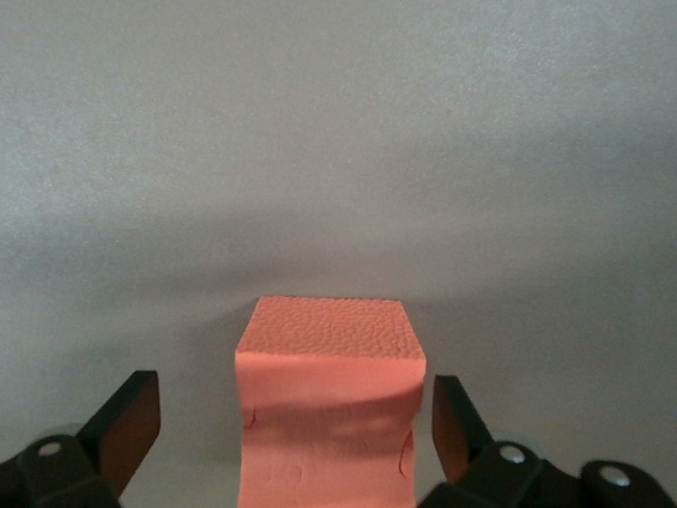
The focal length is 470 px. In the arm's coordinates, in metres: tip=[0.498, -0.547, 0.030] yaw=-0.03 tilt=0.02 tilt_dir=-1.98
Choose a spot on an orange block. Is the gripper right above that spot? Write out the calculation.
Orange block: pixel (328, 413)
Spot straight below the gripper: (296, 401)
Gap right in the picture ≈ 0.012 m
Gap up in the picture ≈ 0.008 m, ignoring height (the point only appears below the landing spot because of the viewpoint)
Picture right, in the arm's axes = (cos(yaw), sin(yaw)) = (cos(-0.03), sin(-0.03)) = (1.000, -0.030)
Picture up, in the arm's axes = (-sin(yaw), cos(yaw)) = (0.030, 1.000)
Move = gap right · picture right + gap up · picture up = 0.012 · (1.000, -0.030) + 0.008 · (0.030, 1.000) = (0.012, 0.008) m
Goal = tip + move = (0.498, -0.547) + (0.012, 0.008) = (0.510, -0.539) m
Distance to move = √(0.012² + 0.008²) = 0.014 m
Lined up (within 0.02 m)? 0.014 < 0.02, so yes
